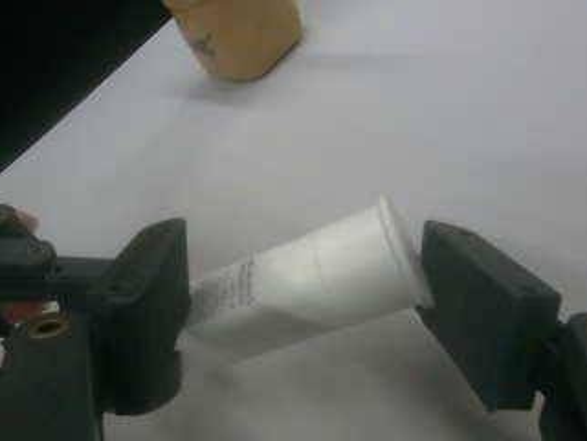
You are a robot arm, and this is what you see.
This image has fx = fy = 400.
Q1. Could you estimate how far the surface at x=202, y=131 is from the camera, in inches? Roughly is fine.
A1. 10 in

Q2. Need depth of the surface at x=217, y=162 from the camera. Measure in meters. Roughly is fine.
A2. 0.23 m

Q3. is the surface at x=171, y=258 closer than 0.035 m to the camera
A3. no

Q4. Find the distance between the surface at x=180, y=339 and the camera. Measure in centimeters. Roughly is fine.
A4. 10 cm

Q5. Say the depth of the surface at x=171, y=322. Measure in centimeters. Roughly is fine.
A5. 8 cm

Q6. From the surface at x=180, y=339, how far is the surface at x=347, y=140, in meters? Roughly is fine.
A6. 0.12 m

